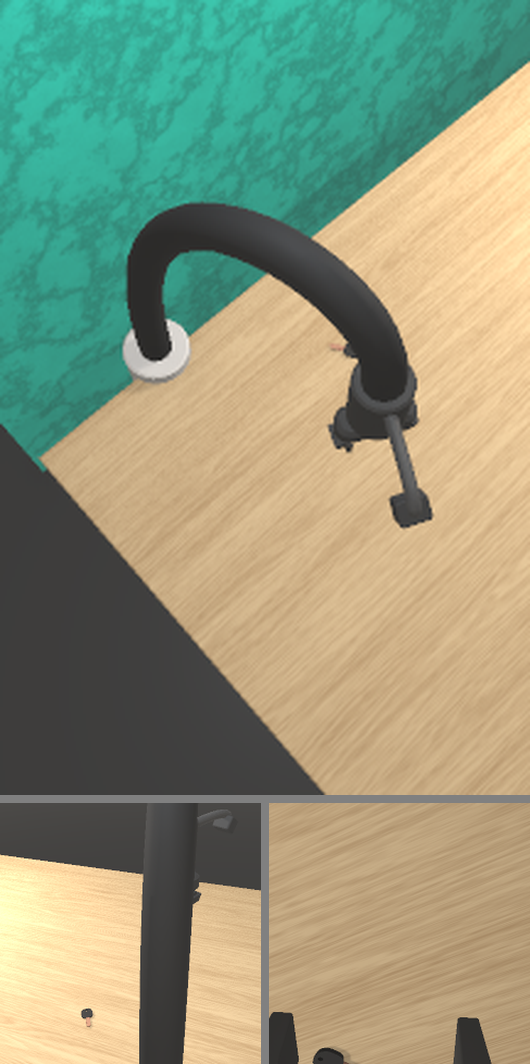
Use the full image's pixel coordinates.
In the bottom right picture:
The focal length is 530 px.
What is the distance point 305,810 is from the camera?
0.29 metres

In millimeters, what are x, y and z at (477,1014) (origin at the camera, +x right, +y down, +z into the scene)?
(54, 57, 363)

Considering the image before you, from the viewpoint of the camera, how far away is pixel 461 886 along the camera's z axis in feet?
1.01

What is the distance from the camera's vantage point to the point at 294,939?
1.087 ft

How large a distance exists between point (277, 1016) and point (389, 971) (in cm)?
20.0

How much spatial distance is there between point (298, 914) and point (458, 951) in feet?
0.34

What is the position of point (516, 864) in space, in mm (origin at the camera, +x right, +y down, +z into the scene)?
(67, -39, 301)

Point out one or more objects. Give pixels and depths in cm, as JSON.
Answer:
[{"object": "key", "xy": [335, 1062], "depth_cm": 38.5}]

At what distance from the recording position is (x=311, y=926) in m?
0.33

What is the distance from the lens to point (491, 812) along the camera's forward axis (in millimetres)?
285

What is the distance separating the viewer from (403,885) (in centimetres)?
30.9

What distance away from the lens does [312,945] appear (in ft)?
1.09

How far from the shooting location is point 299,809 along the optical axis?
28.6 centimetres
